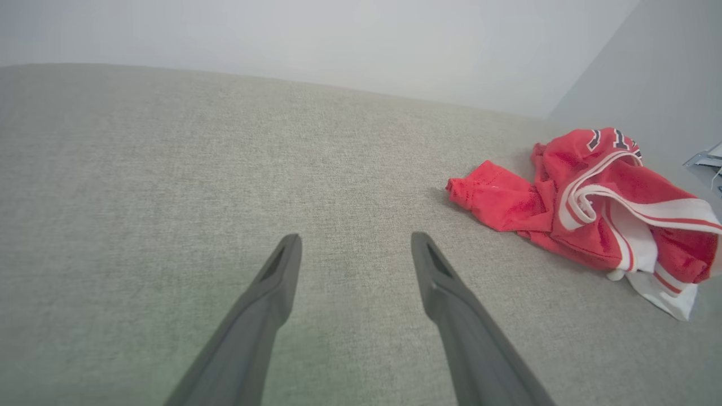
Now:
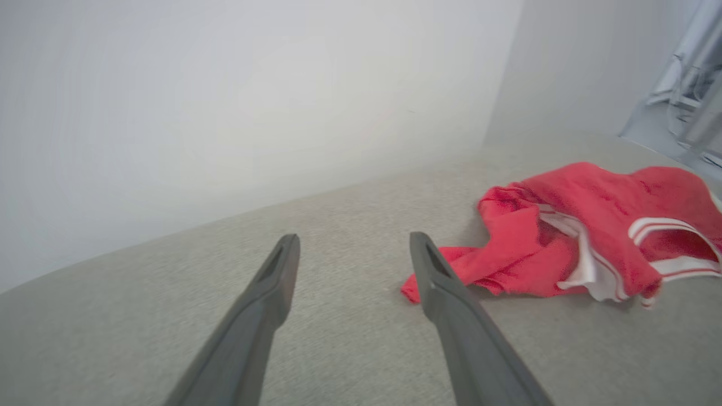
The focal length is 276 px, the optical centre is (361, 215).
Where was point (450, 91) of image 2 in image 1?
[533, 39]
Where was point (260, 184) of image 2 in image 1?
[303, 64]
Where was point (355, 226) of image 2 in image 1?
[406, 124]
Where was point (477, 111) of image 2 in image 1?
[548, 75]
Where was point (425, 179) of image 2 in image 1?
[484, 112]
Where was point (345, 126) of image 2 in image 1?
[413, 32]
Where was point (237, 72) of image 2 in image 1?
out of view
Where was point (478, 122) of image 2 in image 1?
[544, 88]
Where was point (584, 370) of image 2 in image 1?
[608, 323]
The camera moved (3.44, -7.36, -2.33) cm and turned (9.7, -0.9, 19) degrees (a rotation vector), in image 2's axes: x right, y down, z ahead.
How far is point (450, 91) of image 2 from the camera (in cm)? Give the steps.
Match in image 1: (533, 39)
Lens distortion: too large to triangulate
Depth ≈ 59.7 cm
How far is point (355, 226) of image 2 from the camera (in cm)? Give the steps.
Match in image 1: (406, 124)
Lens distortion: small
Corrected for the turn = (406, 124) rotated by (-9.7, 0.9, -19) degrees = (385, 163)
Disparity in y = 163 - 226 = -63 px
Pixels from centre = 163 - 215 = -52 px
Depth = (focal length × move down - pixels from centre × move ahead) / disparity = (276 × (-7.36) - (-52) × (-2.33)) / (-63) = (-2031.36 - 121.16) / (-63) = -2152.52 / (-63) = 34.2 cm
